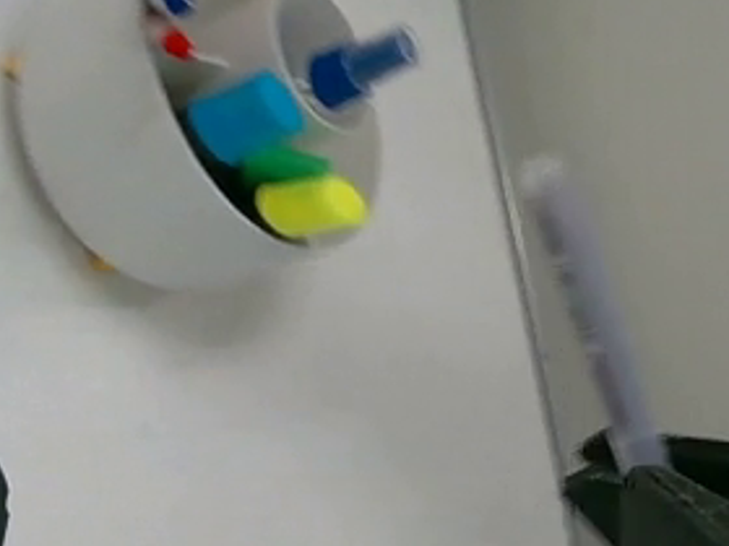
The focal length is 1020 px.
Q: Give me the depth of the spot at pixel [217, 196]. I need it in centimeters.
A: About 37.0 centimeters
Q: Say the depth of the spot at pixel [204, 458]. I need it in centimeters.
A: About 46.1 centimeters
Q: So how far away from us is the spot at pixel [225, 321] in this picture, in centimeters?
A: About 49.8 centimeters
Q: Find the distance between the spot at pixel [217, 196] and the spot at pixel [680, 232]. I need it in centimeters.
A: About 56.1 centimeters
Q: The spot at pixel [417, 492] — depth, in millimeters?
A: About 600 millimeters
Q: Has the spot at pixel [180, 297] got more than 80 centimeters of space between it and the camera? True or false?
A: False
